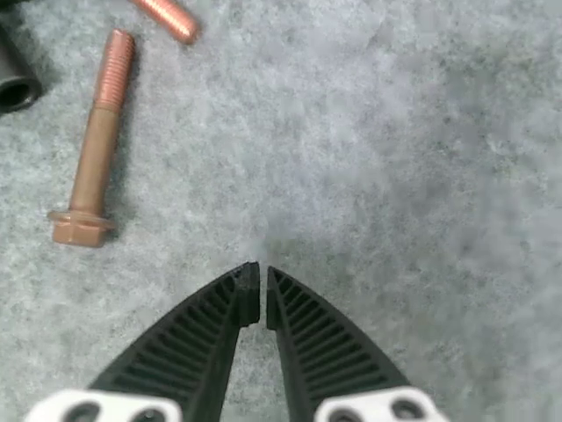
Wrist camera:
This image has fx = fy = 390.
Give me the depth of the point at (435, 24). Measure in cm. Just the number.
14.6
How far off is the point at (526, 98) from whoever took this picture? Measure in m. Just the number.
0.145
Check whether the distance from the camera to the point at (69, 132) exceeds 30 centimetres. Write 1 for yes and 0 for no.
0
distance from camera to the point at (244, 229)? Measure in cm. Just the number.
14.0
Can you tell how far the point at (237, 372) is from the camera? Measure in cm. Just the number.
13.6
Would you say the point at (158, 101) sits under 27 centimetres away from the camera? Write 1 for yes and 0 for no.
1
